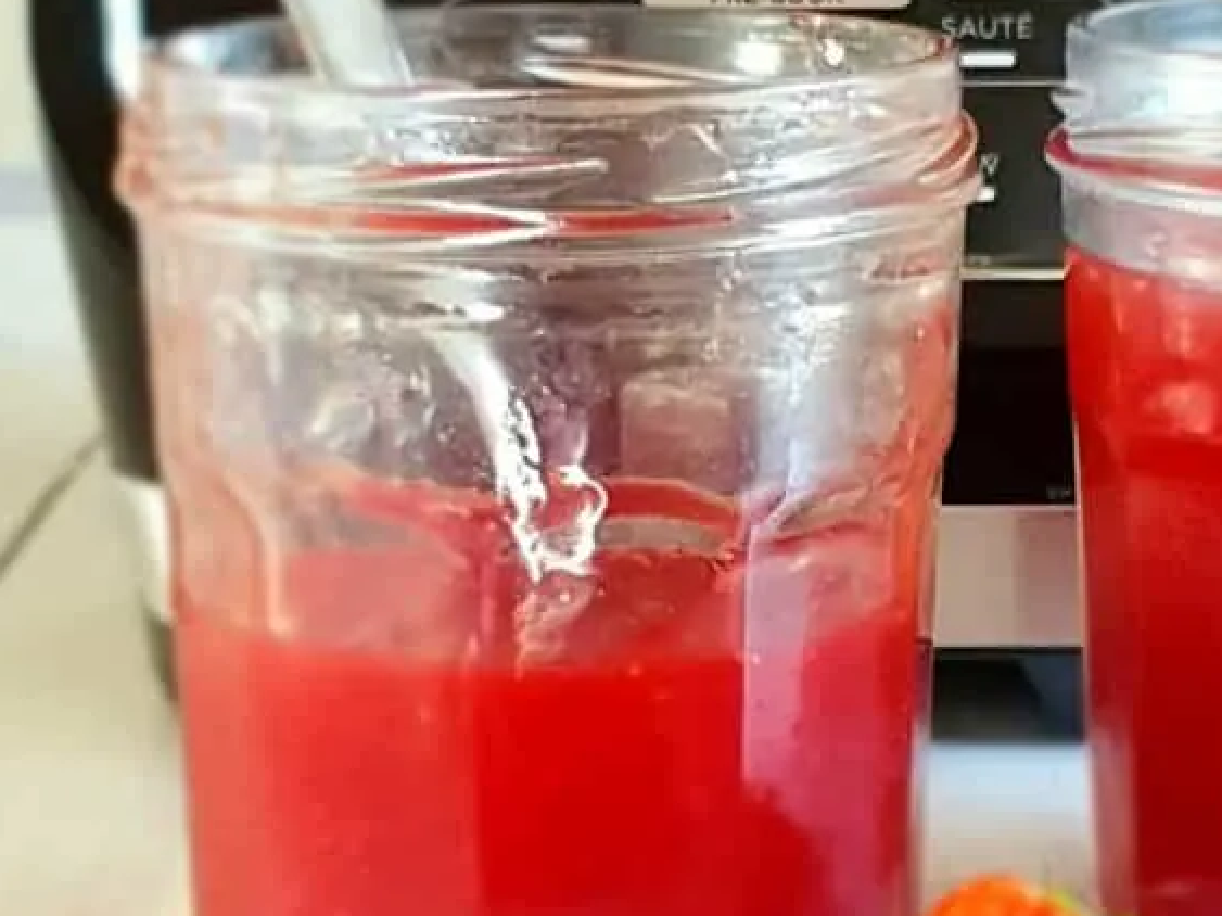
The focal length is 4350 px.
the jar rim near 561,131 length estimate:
3.4 in
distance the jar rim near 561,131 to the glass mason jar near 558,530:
1.7 in
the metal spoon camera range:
18.6 in
